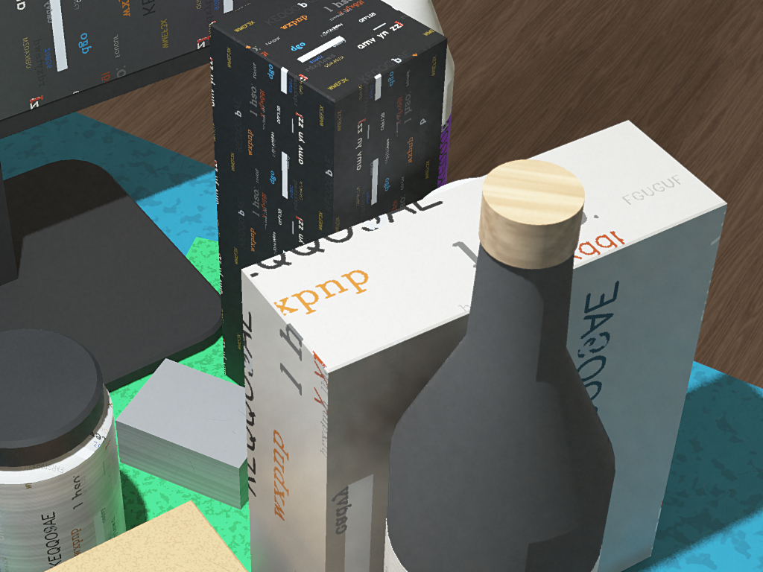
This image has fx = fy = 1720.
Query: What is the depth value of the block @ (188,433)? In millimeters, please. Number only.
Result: 794
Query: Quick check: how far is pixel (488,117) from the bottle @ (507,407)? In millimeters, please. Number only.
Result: 1959
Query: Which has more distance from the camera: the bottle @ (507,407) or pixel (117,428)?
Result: pixel (117,428)
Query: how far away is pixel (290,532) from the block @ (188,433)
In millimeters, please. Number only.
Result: 144
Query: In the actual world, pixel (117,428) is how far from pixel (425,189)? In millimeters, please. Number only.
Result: 183
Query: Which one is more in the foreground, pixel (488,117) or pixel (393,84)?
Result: pixel (393,84)
